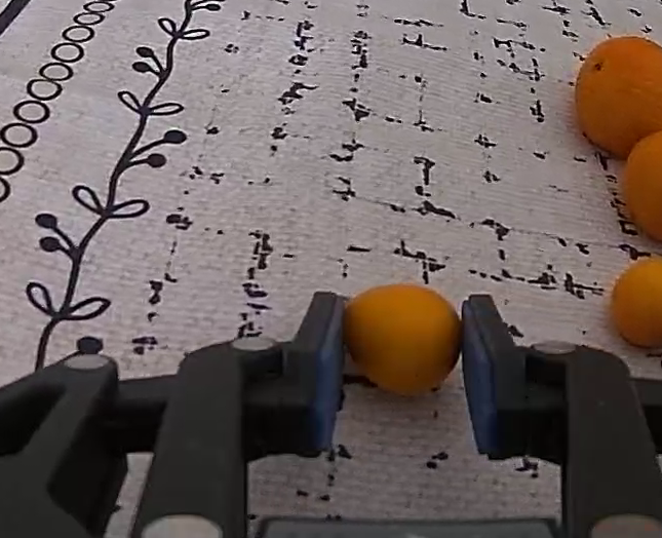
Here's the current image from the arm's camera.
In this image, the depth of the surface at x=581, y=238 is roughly 22.4 cm.
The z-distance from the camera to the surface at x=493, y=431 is 10.6 cm.
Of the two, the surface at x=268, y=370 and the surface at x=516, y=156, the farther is the surface at x=516, y=156.
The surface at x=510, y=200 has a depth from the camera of 22.9 cm.
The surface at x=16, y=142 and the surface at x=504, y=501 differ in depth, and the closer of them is the surface at x=504, y=501.
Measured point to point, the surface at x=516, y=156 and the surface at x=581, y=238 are 3.9 cm apart.
